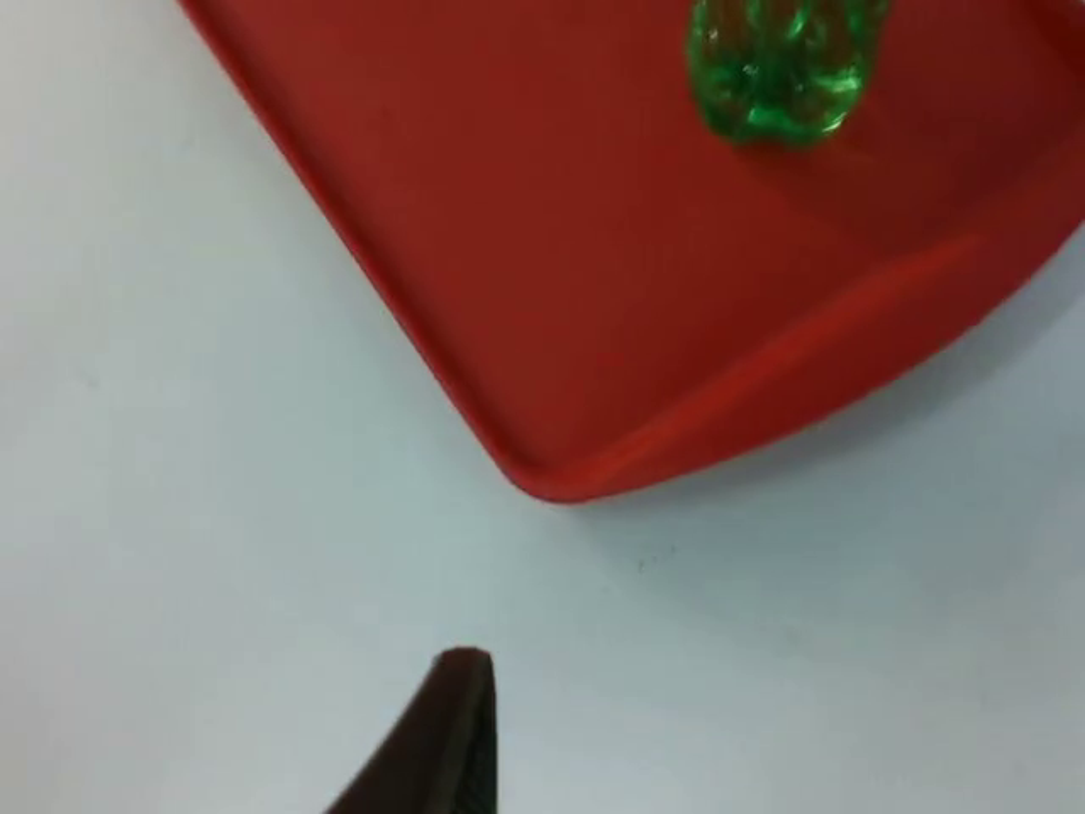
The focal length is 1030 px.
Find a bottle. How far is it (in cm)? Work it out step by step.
Location: (782, 68)
Opposite edges: (690, 72), (870, 72)
Apparent size = 870 - 690 = 180 px
Real size ≈ 5.7 cm
Distance from the camera = focal length × real size / apparent size = 1030 × 5.7 / 180 = 32.6 cm
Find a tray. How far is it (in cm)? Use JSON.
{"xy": [638, 297], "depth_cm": 34.9}
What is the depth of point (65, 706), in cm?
33.1
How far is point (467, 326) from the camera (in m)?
0.351
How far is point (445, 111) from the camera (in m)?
0.374
